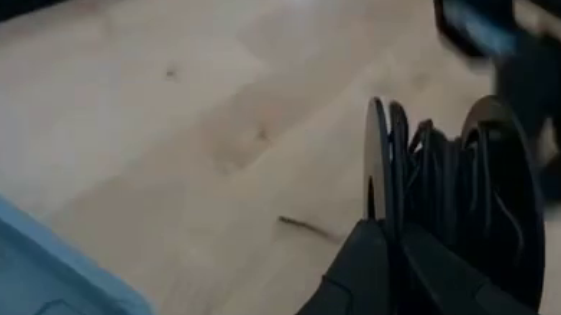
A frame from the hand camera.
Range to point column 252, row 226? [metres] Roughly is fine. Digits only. 0.25
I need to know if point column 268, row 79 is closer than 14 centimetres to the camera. No
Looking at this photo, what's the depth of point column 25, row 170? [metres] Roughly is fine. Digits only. 0.24
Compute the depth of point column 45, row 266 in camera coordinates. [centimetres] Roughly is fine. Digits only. 20
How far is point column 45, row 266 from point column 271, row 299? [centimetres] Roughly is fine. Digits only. 9
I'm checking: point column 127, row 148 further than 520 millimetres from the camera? No
